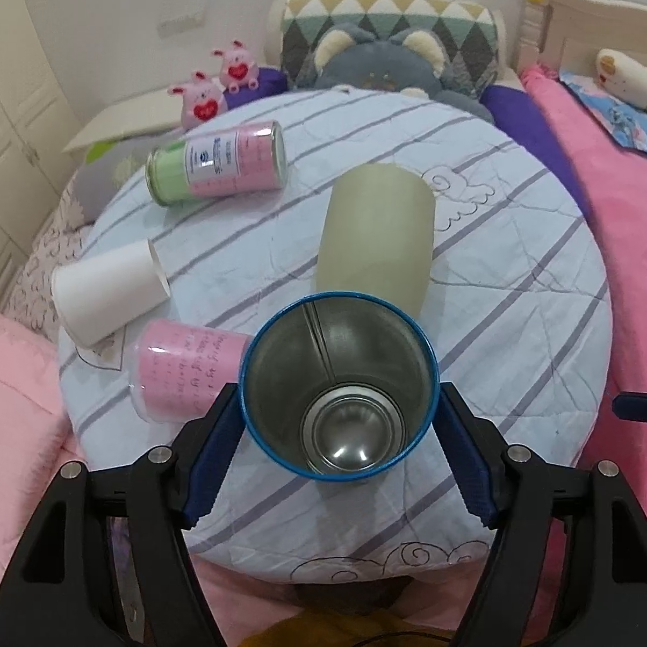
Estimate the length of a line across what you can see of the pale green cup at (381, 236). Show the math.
Real span ≈ 7.2 cm
Endpoints: (324, 223), (433, 249)
Apparent span = sqrt((433 - 324)^2 + (249 - 223)^2) = 112 px
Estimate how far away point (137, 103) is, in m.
1.119
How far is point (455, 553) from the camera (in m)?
0.149
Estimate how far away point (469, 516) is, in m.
0.156
